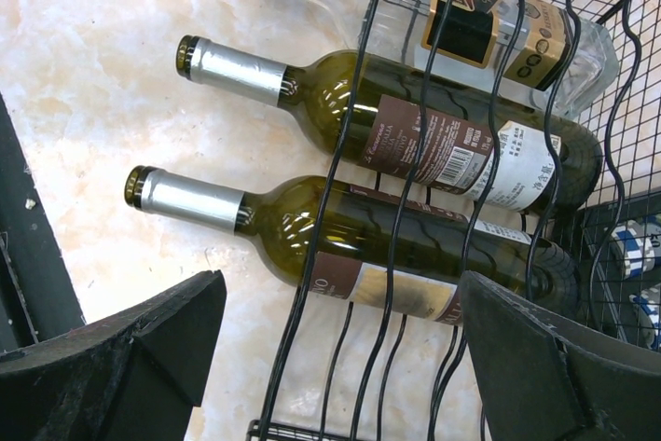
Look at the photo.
(1) Align with the brown label near (x=457, y=149): left or right?
Solution: right
(2) Lateral shift needed to align the end effector with the rack near (x=654, y=37)?
Solution: 294 millimeters right
(3) Tool tip moves 200 millimeters along its heading. Still short of the wine bottle near (x=270, y=218) afterwards? Yes or no?
Solution: no
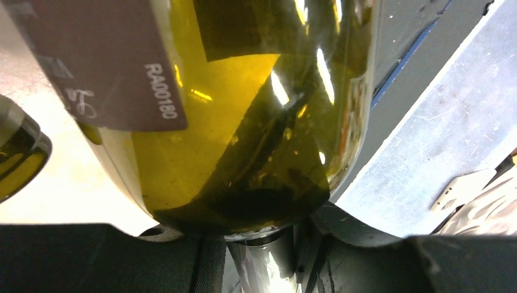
(4) Align with the label near (x=94, y=42): left or right?
Solution: left
(5) Lateral shift needed to align the end effector with the wine bottle near (x=248, y=69)?
Solution: 3 millimeters left
